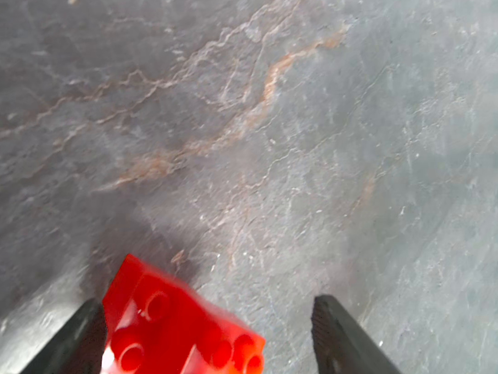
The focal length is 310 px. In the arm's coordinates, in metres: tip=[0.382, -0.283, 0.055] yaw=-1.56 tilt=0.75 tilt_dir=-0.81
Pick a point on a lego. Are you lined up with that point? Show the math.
Lego: at (180, 346)
Going straight down, the gripper lands at: (197, 310)
Error right in the image ≈ -0.006 m
Error up in the image ≈ -0.010 m
Image right, in the arm's axes = (cos(yaw), sin(yaw)) = (cos(-1.56), sin(-1.56)) = (0.011, -1.000)
Image up, in the arm's axes = (-sin(yaw), cos(yaw)) = (1.000, 0.011)
Move = error right × image right + error up × image up = -0.006 × (0.011, -1.000) + (-0.010) × (1.000, 0.011) = (-0.010, 0.006) m
New position = tip + move = (0.382, -0.283) + (-0.010, 0.006) = (0.372, -0.277) m
Length of the move = √((-0.010)² + 0.006²) = 0.012 m
Lined up (within 0.02 m)? 0.012 < 0.02, so yes
